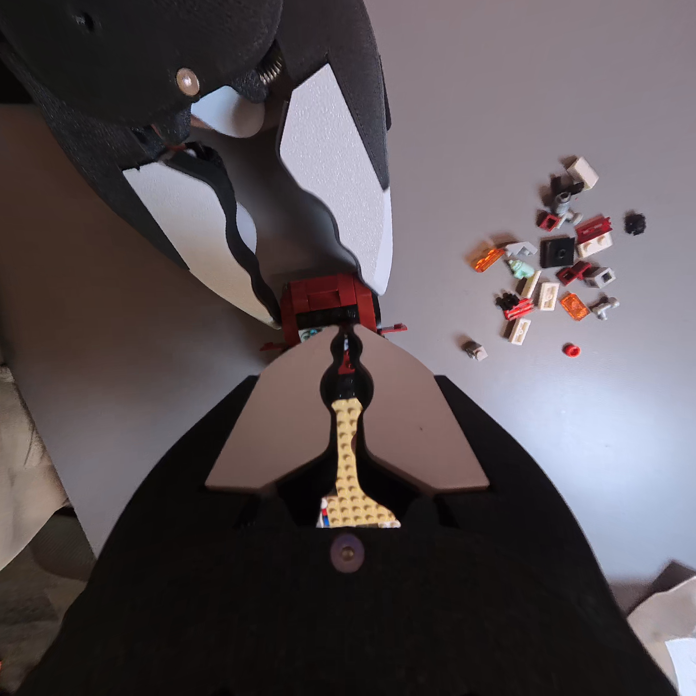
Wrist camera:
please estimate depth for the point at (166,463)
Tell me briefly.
The camera is separated from the point at (166,463) by 7 centimetres.
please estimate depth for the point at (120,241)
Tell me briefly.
The camera is separated from the point at (120,241) by 18 centimetres.
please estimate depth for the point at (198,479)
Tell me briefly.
The camera is separated from the point at (198,479) by 7 centimetres.
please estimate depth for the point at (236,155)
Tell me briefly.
The camera is separated from the point at (236,155) by 17 centimetres.
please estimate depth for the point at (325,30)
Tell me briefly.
The camera is separated from the point at (325,30) by 8 centimetres.
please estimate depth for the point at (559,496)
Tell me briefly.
The camera is separated from the point at (559,496) by 6 centimetres.
